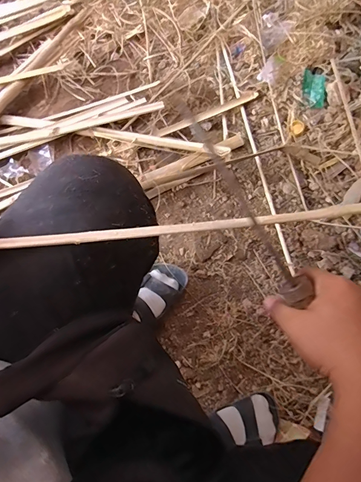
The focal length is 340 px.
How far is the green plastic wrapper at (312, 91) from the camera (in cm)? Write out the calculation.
Edges: (310, 70), (310, 108)
Actual span ≈ 10.2 cm
Span in pixels = 108 − 70 = 38 px
Depth = focal length × actual span / span in pixels = 340 × 10.2 / 38 = 91.3 cm
